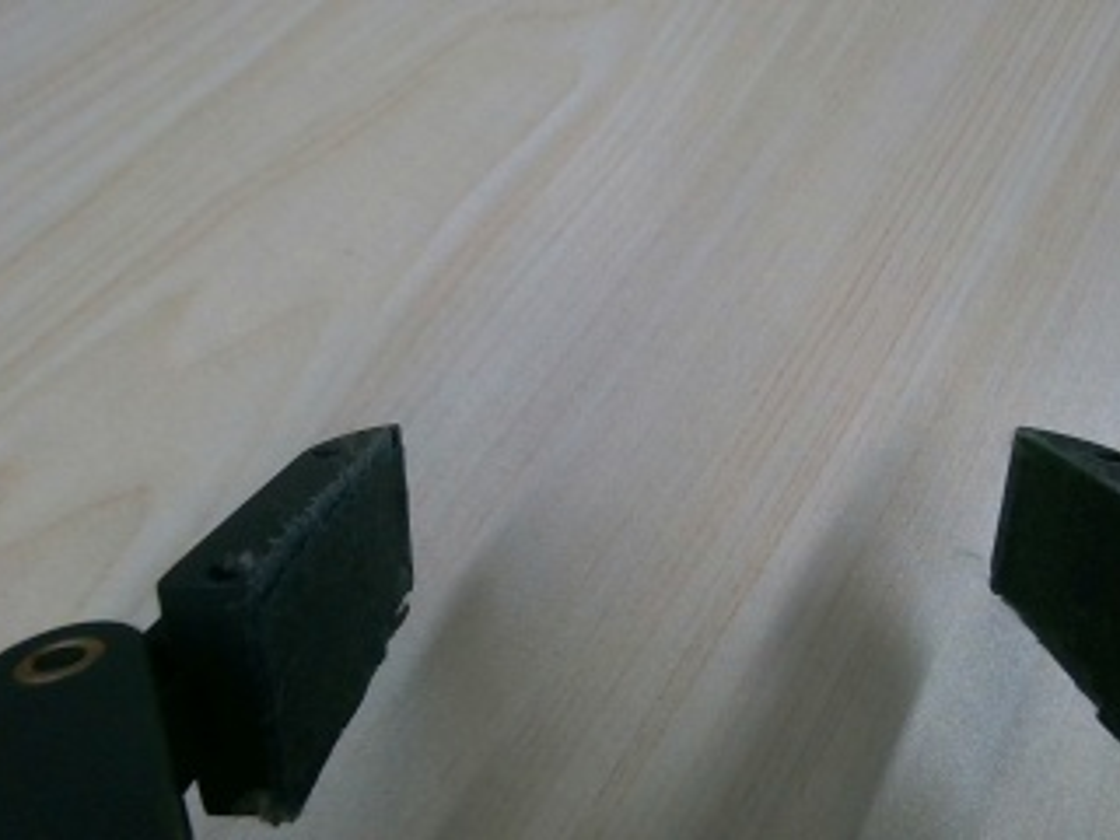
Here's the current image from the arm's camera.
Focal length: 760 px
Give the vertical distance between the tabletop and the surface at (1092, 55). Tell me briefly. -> It's 0.0 cm up.
